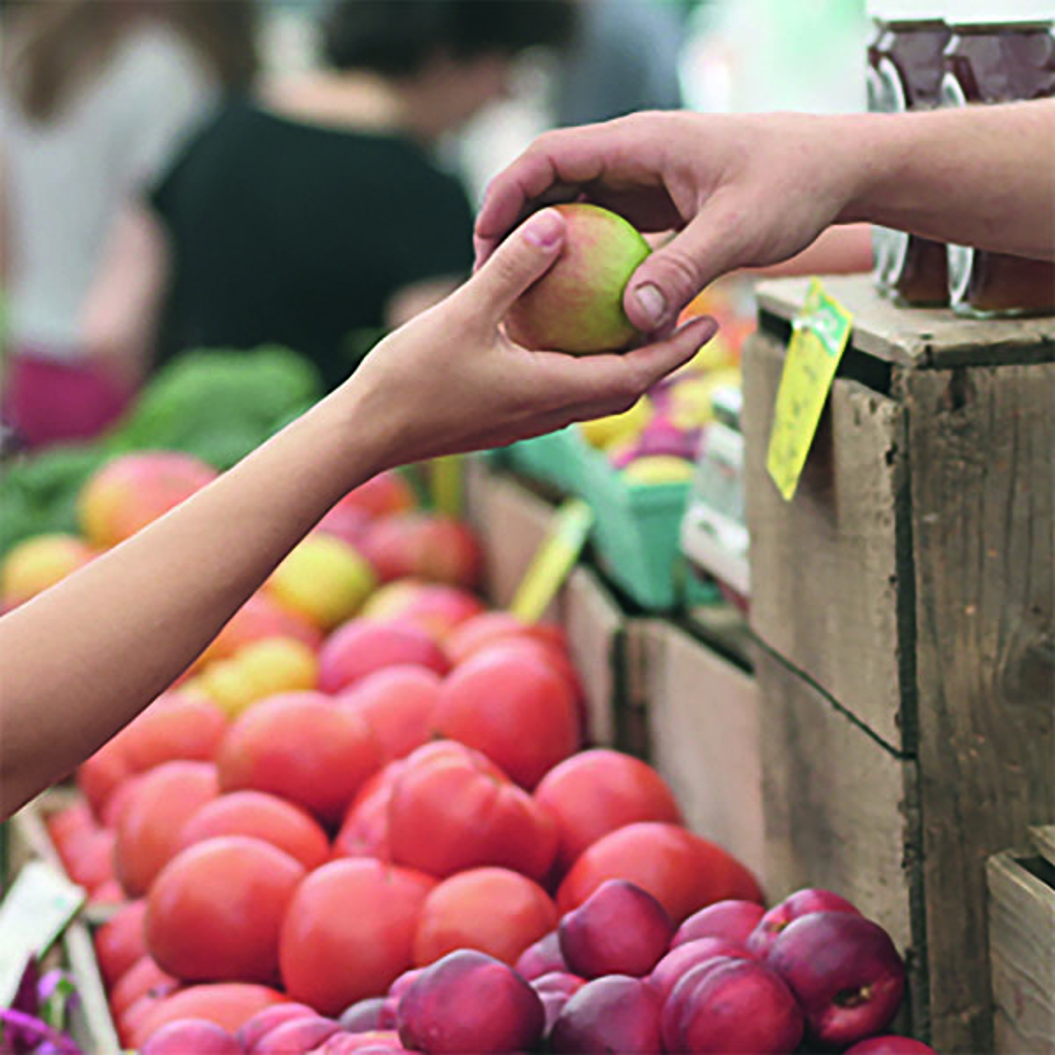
**Question:** Next: the tomato at column 660, row 869 or the apple at column 582, row 287, which is closer to the camera?
**Answer:** the apple

**Question:** Tell me whether the yellow price tag at column 806, row 384 is closer to the camera than the spot at pixel column 55, row 607.
**Answer:** no

**Question:** Work out how far the spot at pixel column 800, row 435 is from the camera's viewpoint.
**Answer:** approximately 1037 mm

**Question:** What's the depth of the spot at pixel column 911, row 410 in this frame?
**Answer:** approximately 968 mm

